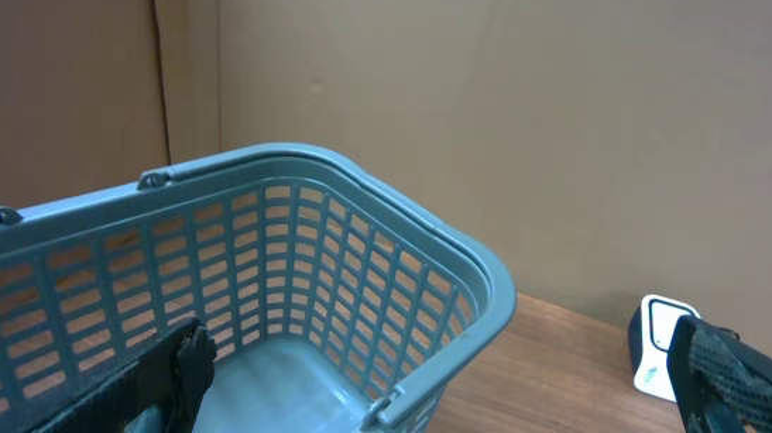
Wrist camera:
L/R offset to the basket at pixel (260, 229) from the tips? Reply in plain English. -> Roughly 19 cm to the left for the basket.
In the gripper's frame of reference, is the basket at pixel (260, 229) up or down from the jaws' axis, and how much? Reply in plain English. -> Go 19 cm down.
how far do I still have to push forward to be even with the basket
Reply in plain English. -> Estimated 34 cm.
